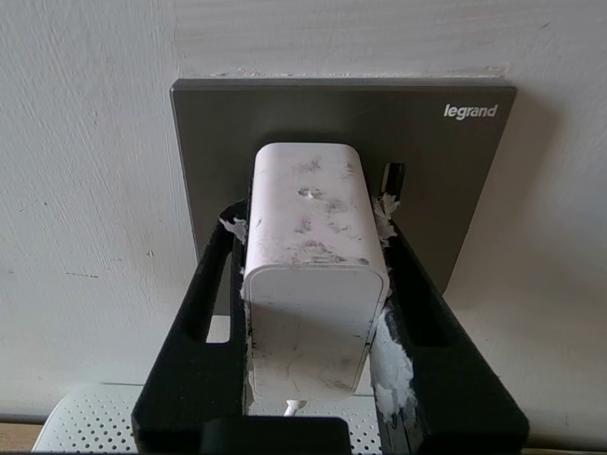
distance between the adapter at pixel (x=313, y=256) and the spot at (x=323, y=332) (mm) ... 21
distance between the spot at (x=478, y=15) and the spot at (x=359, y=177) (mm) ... 47
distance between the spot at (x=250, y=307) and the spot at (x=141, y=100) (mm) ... 68
